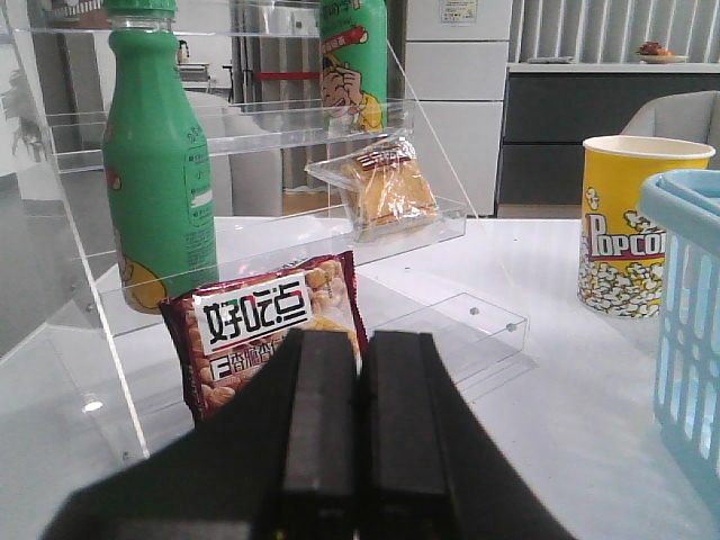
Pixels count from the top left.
Which is farther away in this picture, the spot at (366, 168) or the spot at (478, 48)? Tell me briefly.
Answer:
Farther: the spot at (478, 48)
Next: the spot at (321, 249) or the spot at (248, 324), which is closer to the camera? Tell me briefly.
Answer:
That's the spot at (248, 324).
The spot at (565, 258) or the spot at (106, 305): which one is farther away from the camera? Tell me briefly.
Answer:
My answer is the spot at (565, 258).
So how far is the spot at (565, 258) from the spot at (106, 305)? Tell me briefly.
Answer:
Roughly 23.6 inches in a straight line.
What depth would a depth sensor at the camera report for the spot at (326, 303)? Tell me briefly.
Answer:
About 15.6 inches.
